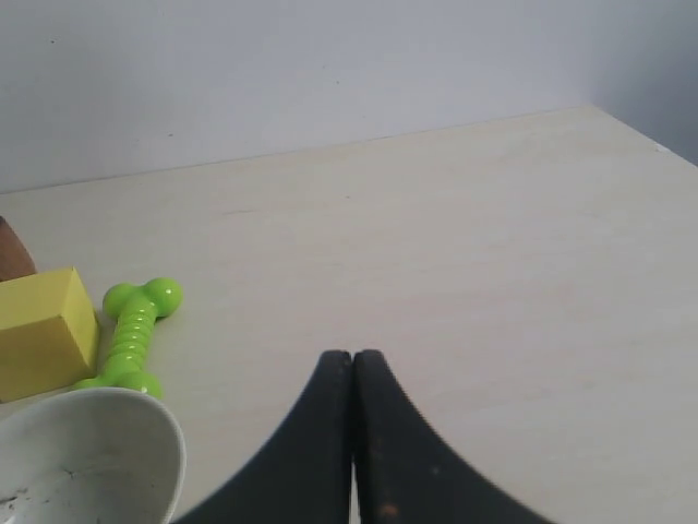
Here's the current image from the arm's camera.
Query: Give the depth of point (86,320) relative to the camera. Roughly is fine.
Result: 39 cm
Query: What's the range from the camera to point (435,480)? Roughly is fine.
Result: 7 cm
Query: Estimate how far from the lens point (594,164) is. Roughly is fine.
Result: 57 cm
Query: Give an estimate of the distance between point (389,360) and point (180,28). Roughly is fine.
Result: 43 cm
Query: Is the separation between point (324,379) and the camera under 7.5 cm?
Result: no
